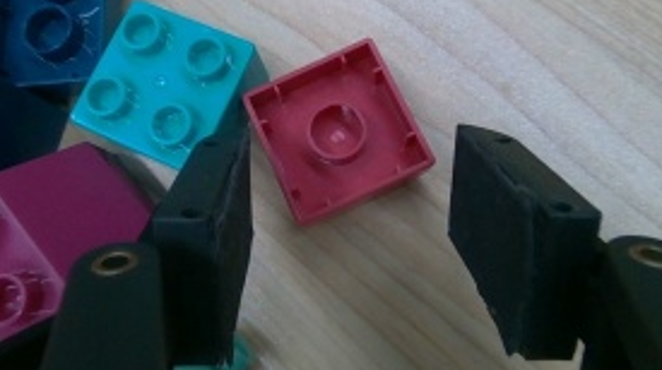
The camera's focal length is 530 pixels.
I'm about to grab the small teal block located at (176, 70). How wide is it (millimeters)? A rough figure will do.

31 millimetres.

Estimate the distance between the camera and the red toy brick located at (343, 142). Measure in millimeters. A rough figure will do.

115 millimetres.

